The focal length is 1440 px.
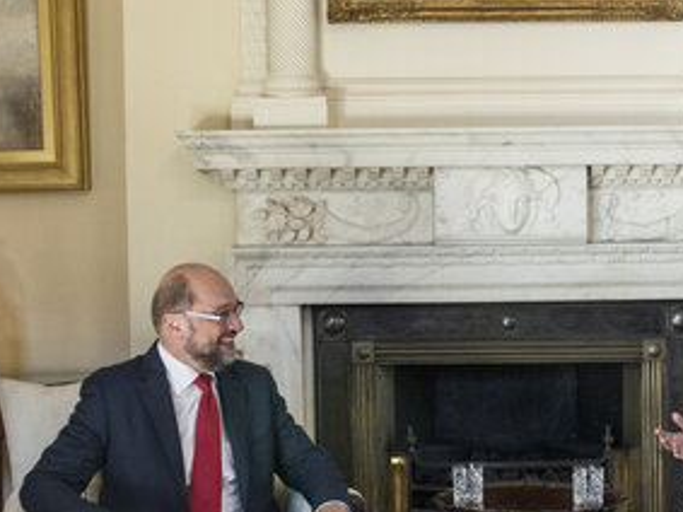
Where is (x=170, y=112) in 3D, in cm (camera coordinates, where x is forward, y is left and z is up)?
(463, 53, 45)

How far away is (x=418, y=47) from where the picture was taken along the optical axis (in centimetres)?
459

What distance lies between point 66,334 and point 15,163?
2.01ft

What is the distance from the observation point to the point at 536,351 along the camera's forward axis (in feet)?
14.9

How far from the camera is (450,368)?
4836 millimetres

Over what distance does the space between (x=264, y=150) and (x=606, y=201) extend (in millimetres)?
1070

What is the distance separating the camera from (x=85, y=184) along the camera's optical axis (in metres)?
5.12

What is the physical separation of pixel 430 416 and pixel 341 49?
125cm

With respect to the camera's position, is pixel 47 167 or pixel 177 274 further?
pixel 47 167

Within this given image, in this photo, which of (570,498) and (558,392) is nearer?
(570,498)

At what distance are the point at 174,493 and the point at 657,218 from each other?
183cm

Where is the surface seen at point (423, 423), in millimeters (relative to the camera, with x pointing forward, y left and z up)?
(4829, -276, -564)

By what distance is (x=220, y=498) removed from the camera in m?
3.53

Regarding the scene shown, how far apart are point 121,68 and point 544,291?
1721 mm

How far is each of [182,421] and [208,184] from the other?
1236 mm

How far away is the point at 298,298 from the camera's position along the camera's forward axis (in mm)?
4535

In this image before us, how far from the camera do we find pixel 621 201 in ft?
14.7

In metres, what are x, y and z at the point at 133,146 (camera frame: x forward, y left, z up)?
(4.64, 0.64, 0.34)

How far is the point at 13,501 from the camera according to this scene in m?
3.55

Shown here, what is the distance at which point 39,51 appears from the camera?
5122 millimetres

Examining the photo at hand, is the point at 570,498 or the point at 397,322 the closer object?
the point at 570,498
